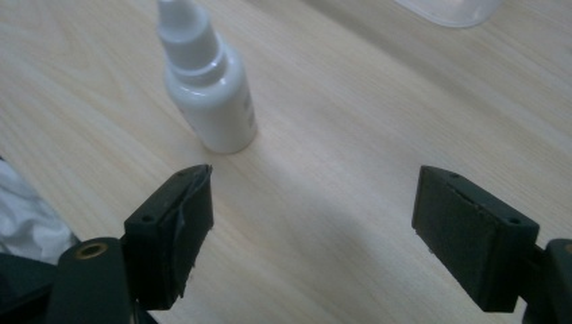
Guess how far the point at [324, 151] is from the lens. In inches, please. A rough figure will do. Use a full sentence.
The depth of the point at [324, 151] is 6 inches.
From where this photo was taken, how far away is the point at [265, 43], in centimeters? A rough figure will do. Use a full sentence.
The camera sees the point at [265, 43] at a depth of 17 centimeters.
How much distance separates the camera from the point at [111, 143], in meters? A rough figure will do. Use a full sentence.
From the lens, the point at [111, 143] is about 0.15 meters away.
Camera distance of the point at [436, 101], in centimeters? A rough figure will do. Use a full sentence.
From where the picture was taken, the point at [436, 101] is about 15 centimeters away.
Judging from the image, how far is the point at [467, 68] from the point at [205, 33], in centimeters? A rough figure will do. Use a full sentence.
The direct distance between the point at [467, 68] and the point at [205, 33] works out to 14 centimeters.
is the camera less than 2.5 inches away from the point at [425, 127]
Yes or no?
no
